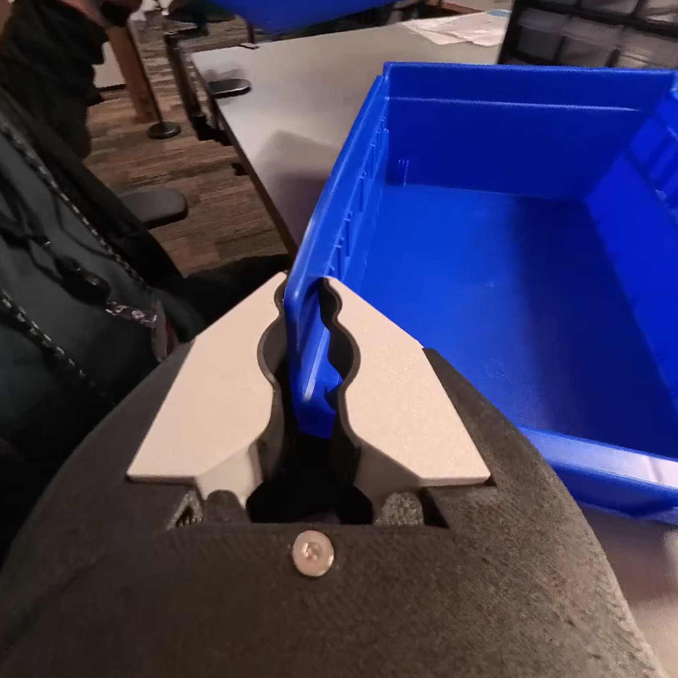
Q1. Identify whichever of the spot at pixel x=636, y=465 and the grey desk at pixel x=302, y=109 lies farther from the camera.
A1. The grey desk at pixel x=302, y=109.

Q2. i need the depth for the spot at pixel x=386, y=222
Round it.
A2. 31 centimetres.

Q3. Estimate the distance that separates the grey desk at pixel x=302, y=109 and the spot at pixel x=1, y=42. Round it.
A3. 35 centimetres.

